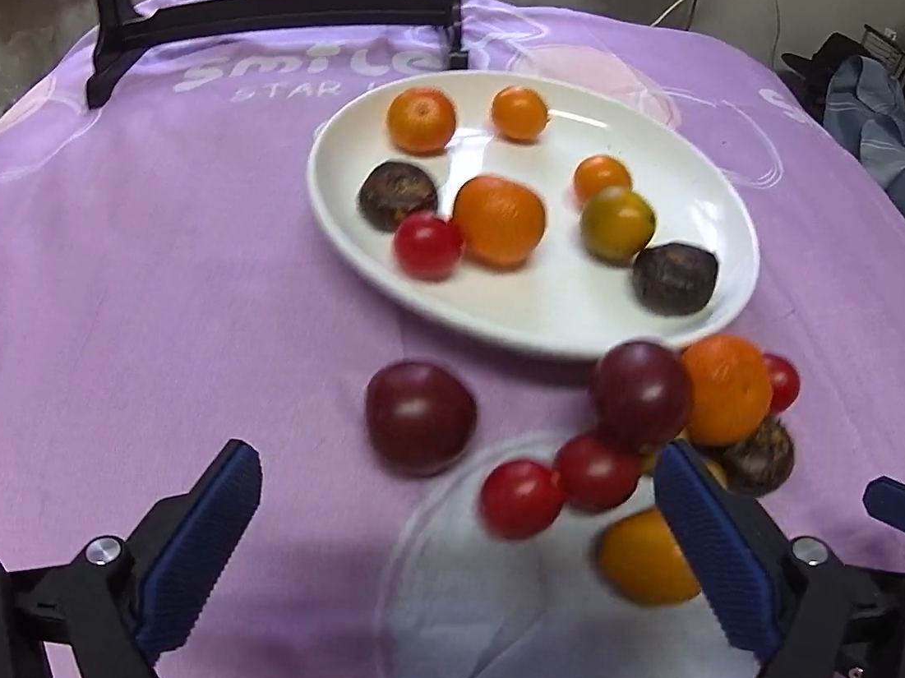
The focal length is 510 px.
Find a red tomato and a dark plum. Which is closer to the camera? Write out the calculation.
Red tomato: pixel (427, 243), depth ~ 22.0 cm
Dark plum: pixel (418, 417), depth ~ 16.4 cm
Compare the depths: 16.4 < 22.0
Closer: dark plum
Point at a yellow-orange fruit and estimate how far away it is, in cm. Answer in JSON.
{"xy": [644, 556], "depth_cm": 14.2}
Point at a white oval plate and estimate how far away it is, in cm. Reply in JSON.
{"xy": [702, 179], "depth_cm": 30.0}
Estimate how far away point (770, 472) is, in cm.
17.3
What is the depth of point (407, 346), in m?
0.219
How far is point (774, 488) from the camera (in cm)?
17.7
